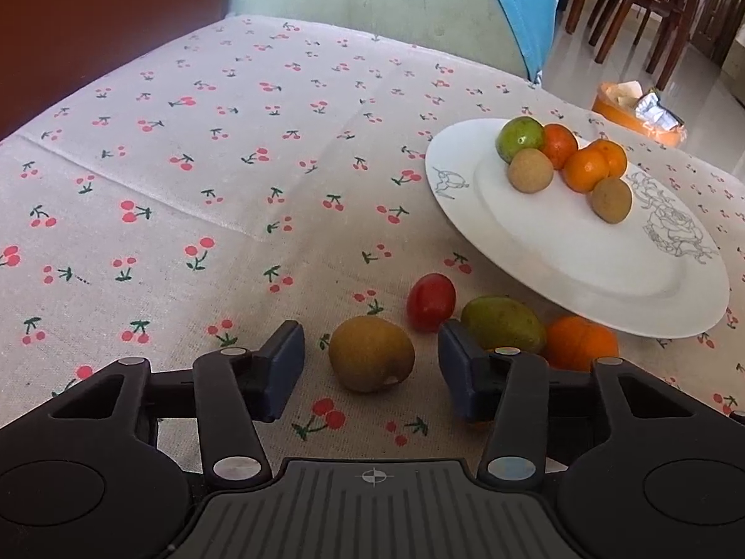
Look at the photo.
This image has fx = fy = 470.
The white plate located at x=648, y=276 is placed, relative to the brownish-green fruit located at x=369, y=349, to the right in this shot.
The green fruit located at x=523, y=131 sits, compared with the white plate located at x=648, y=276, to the left in the photo.
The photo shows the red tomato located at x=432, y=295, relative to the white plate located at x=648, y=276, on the left.
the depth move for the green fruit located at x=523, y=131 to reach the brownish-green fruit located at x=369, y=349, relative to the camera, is closer
